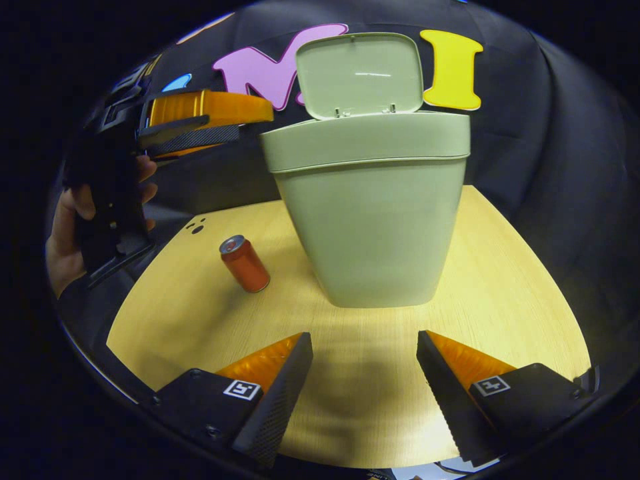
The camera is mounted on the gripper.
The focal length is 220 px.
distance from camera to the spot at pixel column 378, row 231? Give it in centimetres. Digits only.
20.0

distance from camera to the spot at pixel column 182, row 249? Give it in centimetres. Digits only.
65.5

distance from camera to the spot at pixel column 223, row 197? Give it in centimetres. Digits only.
74.0

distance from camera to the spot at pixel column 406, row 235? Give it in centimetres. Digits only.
19.7

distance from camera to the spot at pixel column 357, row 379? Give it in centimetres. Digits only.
21.3

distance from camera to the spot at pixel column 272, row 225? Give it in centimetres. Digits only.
60.4

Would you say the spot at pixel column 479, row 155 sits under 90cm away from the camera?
yep

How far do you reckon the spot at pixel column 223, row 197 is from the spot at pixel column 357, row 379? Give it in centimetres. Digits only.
76.4

